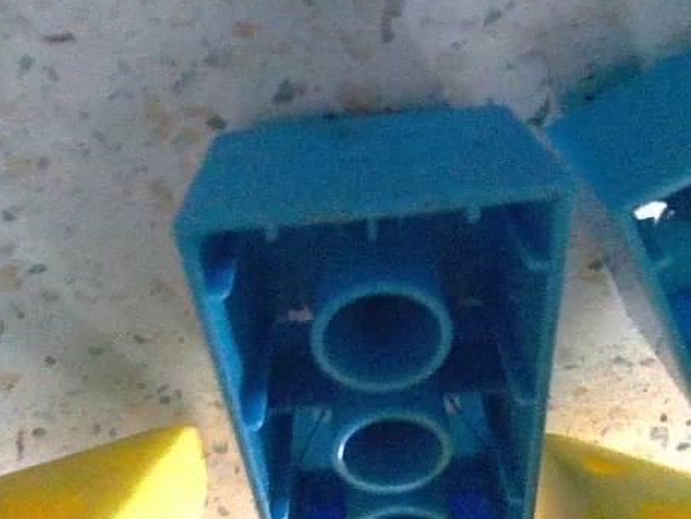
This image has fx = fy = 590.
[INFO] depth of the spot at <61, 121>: 6.6 cm
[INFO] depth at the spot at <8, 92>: 6.4 cm
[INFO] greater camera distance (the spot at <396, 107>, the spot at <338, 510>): the spot at <338, 510>
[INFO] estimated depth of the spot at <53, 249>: 7.5 cm
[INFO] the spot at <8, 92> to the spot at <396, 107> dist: 4.3 cm
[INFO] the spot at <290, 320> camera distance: 7.8 cm
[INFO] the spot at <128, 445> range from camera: 8.3 cm
